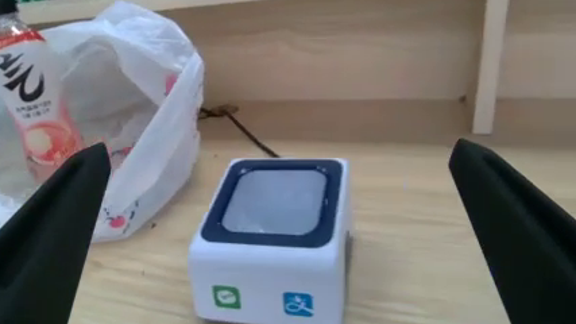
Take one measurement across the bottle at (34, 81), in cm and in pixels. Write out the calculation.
True span ~ 6.0 cm
Edges: (2, 95), (59, 71)
Span in the image = sqrt((59 - 2)**2 + (95 - 71)**2) = 62 px
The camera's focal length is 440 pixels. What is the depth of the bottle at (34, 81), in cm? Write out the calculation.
Depth = focal length * true span / span in the image = 440 * 6.0 / 62 = 42.6 cm
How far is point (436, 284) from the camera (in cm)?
29.8
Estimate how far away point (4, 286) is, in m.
0.081
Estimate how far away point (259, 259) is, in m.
0.263
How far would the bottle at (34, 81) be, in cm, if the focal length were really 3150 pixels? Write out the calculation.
Depth = focal length * true span / span in the image = 3150 * 6.0 / 62 = 304.8 cm
